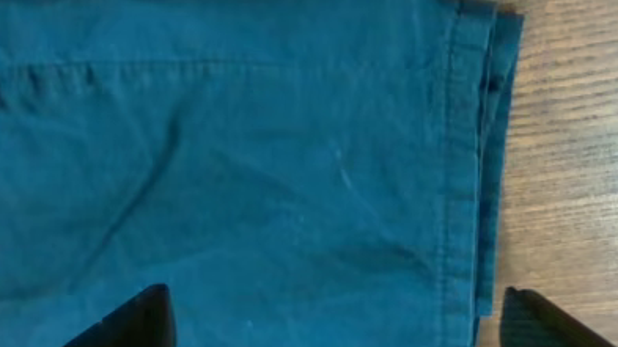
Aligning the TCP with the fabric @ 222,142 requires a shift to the left.
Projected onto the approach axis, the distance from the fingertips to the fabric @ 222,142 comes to 9 cm.
